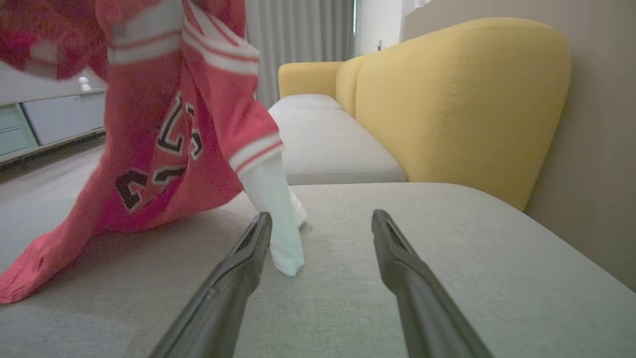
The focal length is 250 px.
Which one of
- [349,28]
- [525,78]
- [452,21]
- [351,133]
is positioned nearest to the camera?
[525,78]

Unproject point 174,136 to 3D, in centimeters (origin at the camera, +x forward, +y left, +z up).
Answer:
(25.7, 14.8, 4.4)

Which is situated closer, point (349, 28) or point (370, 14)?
point (370, 14)

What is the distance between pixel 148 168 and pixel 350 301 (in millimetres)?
249

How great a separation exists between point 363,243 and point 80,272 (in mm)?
313

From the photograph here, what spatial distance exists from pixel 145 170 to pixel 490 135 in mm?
664

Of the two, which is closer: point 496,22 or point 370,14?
point 496,22

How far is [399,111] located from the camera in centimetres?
79.1

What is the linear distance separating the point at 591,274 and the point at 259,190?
1.232 ft

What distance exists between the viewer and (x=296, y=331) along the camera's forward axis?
191 mm

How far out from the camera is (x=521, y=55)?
51.5 centimetres

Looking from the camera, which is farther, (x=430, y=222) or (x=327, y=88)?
(x=327, y=88)

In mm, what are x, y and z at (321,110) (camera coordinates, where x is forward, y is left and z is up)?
(1501, -17, 406)

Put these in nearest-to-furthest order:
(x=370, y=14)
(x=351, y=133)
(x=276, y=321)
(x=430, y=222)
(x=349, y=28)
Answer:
1. (x=276, y=321)
2. (x=430, y=222)
3. (x=351, y=133)
4. (x=370, y=14)
5. (x=349, y=28)

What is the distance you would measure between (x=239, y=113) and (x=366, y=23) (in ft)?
9.94

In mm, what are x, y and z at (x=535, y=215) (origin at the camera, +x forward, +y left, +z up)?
(638, -582, -95)

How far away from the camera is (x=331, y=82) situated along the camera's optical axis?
2734 mm

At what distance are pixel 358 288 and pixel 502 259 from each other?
0.581ft

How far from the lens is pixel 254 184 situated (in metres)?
0.20

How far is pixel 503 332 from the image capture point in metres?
0.19

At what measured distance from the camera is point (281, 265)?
24.0 centimetres

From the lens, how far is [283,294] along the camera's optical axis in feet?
0.73

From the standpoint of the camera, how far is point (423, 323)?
0.06 metres
